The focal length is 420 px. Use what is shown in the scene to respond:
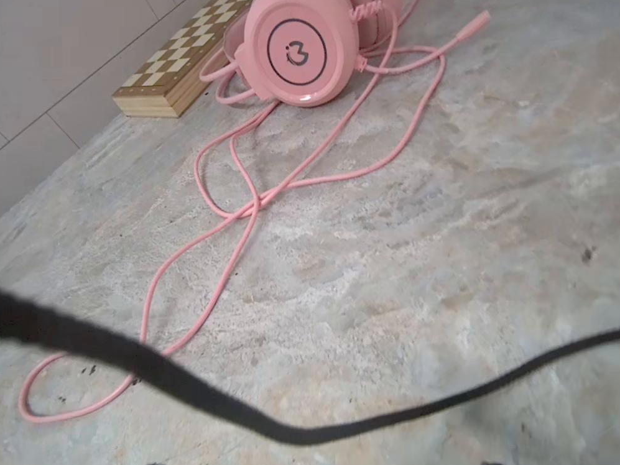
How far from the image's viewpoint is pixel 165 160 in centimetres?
45.9

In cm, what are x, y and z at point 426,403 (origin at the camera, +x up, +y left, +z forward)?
(-7.7, -5.6, 19.5)

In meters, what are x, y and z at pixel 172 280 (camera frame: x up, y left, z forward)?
(-0.036, 0.107, 0.329)

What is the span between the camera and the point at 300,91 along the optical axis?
1.262ft

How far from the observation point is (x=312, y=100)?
387mm

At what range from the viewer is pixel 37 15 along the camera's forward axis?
0.567 metres

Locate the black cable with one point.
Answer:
(196, 390)

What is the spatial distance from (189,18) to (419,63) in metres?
0.469

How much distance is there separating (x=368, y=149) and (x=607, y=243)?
174 mm

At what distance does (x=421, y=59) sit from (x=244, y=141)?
0.592 ft

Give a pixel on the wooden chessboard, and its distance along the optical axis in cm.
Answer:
[189,54], 54.4 cm

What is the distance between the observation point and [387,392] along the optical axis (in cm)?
20.6

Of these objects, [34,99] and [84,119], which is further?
[84,119]

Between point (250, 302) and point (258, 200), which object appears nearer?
point (250, 302)

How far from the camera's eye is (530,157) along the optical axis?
0.861 feet

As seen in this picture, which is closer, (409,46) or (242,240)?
(242,240)

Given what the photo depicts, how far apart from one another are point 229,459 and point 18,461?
0.538 feet

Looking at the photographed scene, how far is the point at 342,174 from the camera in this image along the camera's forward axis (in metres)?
0.321

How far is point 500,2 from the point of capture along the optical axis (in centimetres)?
38.9
